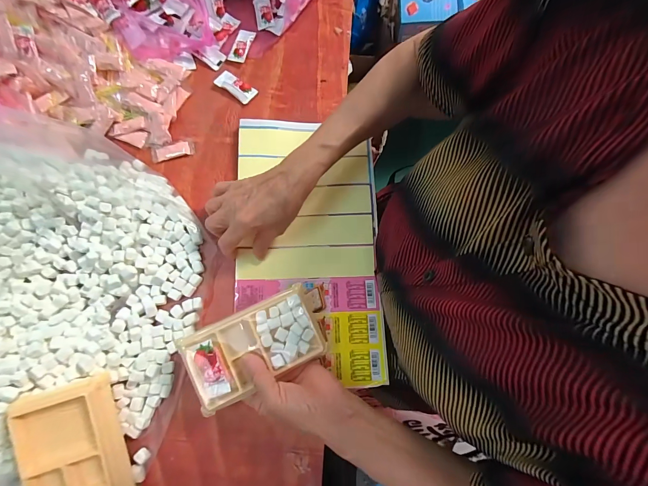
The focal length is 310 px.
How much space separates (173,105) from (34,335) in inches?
12.53

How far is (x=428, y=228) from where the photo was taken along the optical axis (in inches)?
10.78

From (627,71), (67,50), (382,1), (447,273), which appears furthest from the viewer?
(382,1)

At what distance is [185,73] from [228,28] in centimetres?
9.5

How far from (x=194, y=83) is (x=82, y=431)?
1.405ft

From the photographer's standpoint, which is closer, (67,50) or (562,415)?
(562,415)

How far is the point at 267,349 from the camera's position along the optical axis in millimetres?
314

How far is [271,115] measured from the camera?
1.379 ft

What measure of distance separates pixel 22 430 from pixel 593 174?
48.7 centimetres

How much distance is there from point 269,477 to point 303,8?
0.611 meters

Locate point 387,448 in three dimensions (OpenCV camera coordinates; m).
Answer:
(0.056, 0.181, 0.269)

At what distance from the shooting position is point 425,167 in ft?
0.919

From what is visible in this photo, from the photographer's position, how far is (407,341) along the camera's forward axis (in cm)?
28.9

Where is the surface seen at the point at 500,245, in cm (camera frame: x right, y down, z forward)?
(12.3, 0.2, 21.4)

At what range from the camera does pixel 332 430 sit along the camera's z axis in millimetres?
266

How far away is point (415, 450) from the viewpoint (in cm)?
27.9

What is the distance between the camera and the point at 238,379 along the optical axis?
302 mm

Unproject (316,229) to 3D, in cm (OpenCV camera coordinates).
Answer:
(-0.9, -1.7, 38.5)

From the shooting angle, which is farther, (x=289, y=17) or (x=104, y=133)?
(x=289, y=17)

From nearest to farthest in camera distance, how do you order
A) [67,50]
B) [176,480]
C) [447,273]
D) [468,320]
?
[468,320]
[447,273]
[176,480]
[67,50]

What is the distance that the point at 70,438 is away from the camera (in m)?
0.294

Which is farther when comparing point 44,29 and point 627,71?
point 44,29

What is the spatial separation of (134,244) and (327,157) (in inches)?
9.84
